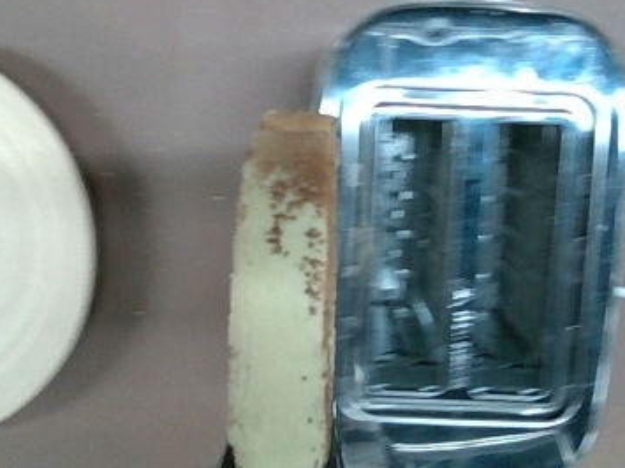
Question: What's the distance from my viewpoint to the spot at pixel (x=430, y=310), in inches?
Answer: 13.8

Question: The spot at pixel (x=303, y=213) is how far from the camera, in inches?
Answer: 4.8

Question: What's the depth to the spot at pixel (x=368, y=248), in inches?
Answer: 13.4

